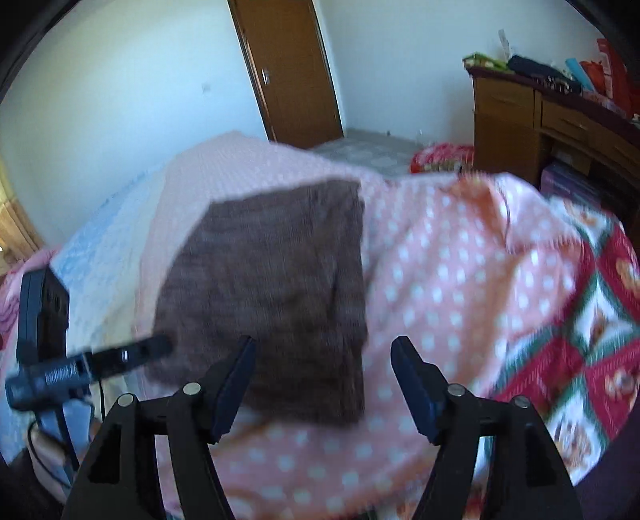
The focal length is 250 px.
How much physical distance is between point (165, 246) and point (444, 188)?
0.406 meters

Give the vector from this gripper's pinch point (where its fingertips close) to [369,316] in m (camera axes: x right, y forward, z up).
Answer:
(0.030, 0.035, 0.009)

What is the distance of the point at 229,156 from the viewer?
0.669m

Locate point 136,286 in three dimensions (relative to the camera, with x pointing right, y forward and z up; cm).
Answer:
(-27.0, 28.0, -1.5)

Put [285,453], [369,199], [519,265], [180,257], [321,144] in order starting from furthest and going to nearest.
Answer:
[321,144]
[369,199]
[180,257]
[519,265]
[285,453]

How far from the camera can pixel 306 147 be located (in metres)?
2.429

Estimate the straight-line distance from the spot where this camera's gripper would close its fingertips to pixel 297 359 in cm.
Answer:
1.7

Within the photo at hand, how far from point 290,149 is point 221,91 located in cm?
202.1

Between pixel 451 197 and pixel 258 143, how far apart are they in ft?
2.247

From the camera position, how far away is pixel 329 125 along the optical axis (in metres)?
2.397

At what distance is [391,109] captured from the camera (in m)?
1.801

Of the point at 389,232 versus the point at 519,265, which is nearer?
the point at 519,265

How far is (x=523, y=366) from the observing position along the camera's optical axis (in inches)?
4.32

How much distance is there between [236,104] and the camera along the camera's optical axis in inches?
72.71

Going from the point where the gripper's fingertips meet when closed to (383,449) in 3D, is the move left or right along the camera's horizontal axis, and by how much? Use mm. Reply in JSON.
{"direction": "right", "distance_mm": 30}

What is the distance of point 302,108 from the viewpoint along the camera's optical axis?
2.135m

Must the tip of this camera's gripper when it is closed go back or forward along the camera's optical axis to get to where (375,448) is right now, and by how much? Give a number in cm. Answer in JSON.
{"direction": "back", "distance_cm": 2.4}

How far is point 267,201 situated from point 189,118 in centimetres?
236.7

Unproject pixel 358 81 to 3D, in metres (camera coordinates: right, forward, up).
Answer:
(0.344, 1.867, 1.927)

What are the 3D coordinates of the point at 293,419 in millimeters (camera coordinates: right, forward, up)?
(-17, 121, -81)

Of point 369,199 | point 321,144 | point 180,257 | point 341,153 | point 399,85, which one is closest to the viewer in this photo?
point 180,257

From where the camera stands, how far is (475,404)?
6.0 centimetres

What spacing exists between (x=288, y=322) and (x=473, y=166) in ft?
3.903

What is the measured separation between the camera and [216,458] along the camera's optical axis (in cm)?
10.6

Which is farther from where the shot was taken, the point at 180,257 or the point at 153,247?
the point at 153,247

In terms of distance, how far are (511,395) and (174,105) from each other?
2648 mm

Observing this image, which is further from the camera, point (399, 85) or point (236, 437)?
point (399, 85)
